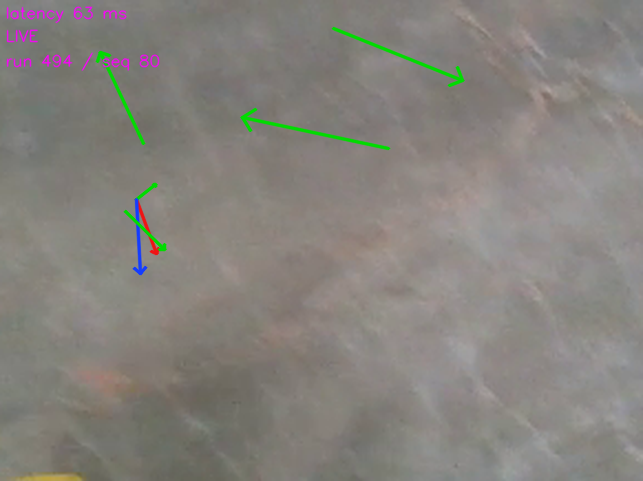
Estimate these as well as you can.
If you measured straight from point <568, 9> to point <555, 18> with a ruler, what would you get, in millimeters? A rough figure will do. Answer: 5 mm
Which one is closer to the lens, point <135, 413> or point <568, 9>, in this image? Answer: point <135, 413>
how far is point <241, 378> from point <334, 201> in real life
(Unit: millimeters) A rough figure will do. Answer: 45 mm
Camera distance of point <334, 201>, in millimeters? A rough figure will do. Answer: 204 mm
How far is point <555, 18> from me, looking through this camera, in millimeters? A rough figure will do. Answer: 219 mm
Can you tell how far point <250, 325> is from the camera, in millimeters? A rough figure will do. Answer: 197 mm
